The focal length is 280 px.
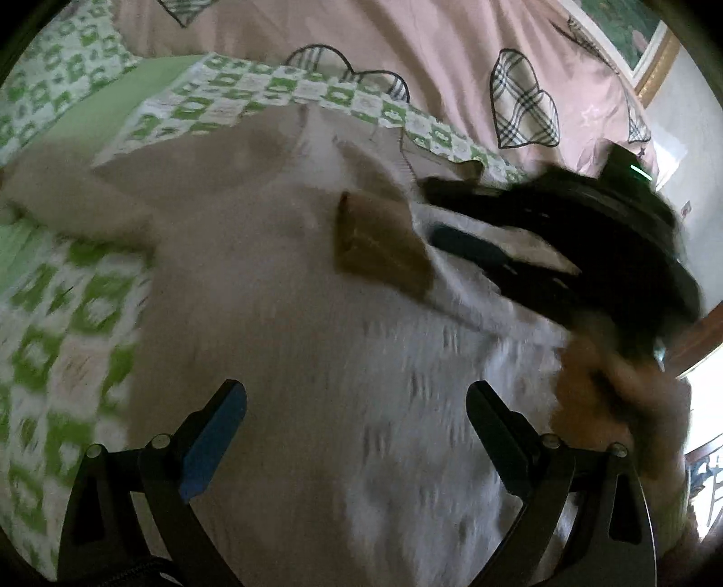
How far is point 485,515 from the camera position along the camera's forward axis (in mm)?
138

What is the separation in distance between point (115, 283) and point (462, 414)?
252mm

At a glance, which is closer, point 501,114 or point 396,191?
point 396,191

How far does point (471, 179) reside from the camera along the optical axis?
32.4cm

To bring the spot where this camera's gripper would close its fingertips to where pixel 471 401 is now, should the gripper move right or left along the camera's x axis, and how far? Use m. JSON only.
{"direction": "right", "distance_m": 0.047}

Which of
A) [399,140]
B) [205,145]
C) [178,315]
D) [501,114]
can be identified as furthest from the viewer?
[501,114]

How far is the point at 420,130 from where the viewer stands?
1.109 ft

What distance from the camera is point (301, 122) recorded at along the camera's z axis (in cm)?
21.0

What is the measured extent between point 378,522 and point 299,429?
0.070m

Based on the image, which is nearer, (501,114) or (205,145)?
(205,145)

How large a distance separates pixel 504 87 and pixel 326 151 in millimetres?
363

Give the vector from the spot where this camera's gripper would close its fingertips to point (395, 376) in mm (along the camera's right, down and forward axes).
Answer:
(24, 10, 37)

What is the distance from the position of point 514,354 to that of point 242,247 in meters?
0.238

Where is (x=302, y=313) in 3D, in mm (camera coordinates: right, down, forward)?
(-31, 5, 163)

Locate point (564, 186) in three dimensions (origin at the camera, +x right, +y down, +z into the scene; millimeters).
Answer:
(83, -47, 81)

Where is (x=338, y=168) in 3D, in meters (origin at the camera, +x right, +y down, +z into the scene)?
(-0.016, -0.121, 0.228)

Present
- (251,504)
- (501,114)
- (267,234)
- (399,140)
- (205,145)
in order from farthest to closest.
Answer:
1. (501,114)
2. (399,140)
3. (205,145)
4. (267,234)
5. (251,504)

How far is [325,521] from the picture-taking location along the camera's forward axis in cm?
11.1

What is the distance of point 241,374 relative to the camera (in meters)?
0.134

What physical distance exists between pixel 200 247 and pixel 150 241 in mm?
32

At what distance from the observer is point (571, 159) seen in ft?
1.294

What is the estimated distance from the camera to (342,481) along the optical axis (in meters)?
0.125

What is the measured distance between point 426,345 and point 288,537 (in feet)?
0.488

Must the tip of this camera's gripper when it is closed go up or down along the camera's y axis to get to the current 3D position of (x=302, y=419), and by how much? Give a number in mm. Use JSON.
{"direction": "down", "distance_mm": 25}

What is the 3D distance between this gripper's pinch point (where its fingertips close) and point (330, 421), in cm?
3.2

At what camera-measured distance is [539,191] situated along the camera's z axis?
0.095 m
